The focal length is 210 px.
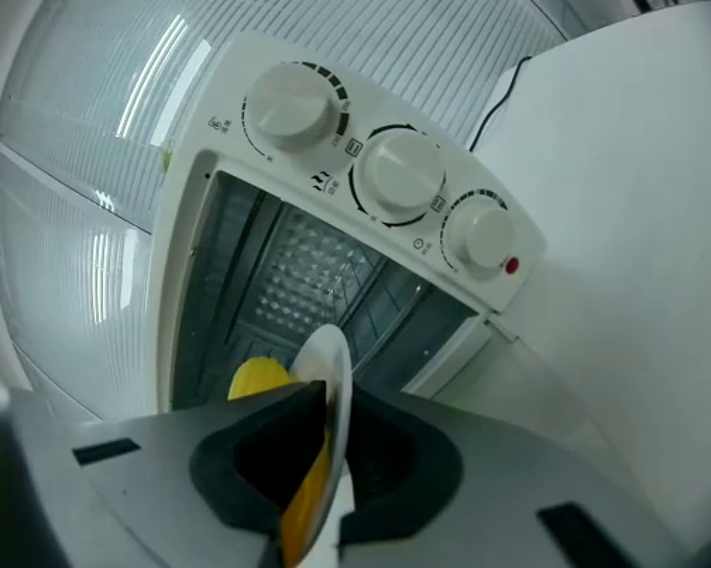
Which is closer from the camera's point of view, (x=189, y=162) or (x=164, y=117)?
(x=189, y=162)

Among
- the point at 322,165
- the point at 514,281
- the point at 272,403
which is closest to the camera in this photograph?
the point at 272,403

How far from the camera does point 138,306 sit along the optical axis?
14.29 inches

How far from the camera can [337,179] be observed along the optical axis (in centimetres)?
9.6

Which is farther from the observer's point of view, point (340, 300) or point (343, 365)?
point (340, 300)

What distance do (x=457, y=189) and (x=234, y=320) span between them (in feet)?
1.212

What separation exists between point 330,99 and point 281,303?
1.157ft

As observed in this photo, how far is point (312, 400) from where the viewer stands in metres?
0.090

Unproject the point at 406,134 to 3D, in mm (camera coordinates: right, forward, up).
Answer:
(24, 81, 65)

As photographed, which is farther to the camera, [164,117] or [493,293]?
[164,117]

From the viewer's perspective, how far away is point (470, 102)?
0.327 m

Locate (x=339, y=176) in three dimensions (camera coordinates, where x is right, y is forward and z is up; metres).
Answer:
(-0.007, 0.095, 0.052)

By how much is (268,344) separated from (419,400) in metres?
0.373

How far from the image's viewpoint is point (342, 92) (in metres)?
0.078

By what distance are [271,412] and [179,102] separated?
1.648 ft

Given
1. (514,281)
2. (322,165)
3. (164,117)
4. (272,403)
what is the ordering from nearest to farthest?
(272,403) < (322,165) < (514,281) < (164,117)

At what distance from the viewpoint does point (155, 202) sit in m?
0.294

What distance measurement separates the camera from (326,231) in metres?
0.342

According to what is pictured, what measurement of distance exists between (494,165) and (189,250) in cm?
39.9

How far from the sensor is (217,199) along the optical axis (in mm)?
112

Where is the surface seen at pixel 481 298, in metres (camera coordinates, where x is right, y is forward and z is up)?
(0.088, 0.140, -0.010)

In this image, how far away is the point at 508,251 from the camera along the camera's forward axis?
0.110m

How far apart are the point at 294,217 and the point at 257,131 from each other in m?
0.246
